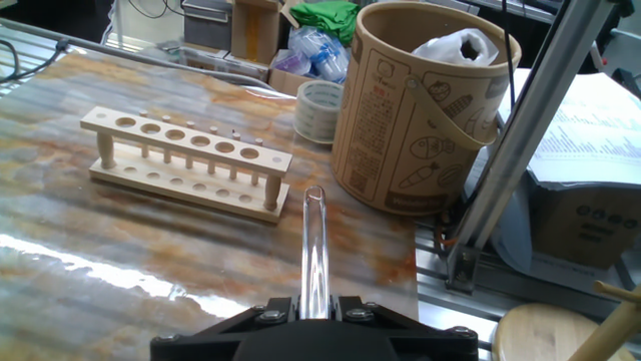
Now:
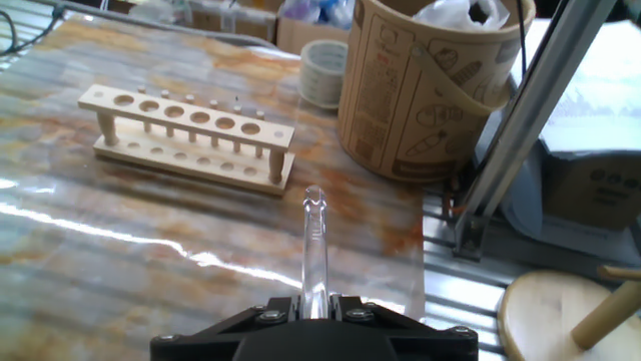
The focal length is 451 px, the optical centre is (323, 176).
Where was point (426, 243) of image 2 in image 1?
[419, 274]
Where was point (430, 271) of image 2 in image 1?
[423, 302]
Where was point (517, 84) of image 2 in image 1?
[504, 120]
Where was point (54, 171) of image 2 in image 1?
[47, 192]
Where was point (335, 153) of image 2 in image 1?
[329, 186]
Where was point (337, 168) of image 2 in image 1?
[330, 200]
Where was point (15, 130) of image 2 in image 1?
[11, 151]
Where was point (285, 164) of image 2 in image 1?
[281, 193]
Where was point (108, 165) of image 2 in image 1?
[103, 188]
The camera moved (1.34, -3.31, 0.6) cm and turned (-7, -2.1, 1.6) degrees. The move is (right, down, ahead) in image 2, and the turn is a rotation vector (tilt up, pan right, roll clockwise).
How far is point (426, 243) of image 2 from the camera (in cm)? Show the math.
Same point in image 1: (419, 274)
Lens distortion: small
Without the rotation = (419, 274) rotated by (7, 2.1, -1.6) degrees = (436, 215)
Disparity in y = 215 - 243 = -28 px
Pixels from centre = 215 - 176 = 39 px
Depth = (focal length * move down - pixels from centre * move ahead) / disparity = (451 * (-3.31) - 39 * 0.6) / (-28) = (-1492.81 - 23.4) / (-28) = -1516.21 / (-28) = 54.2 cm
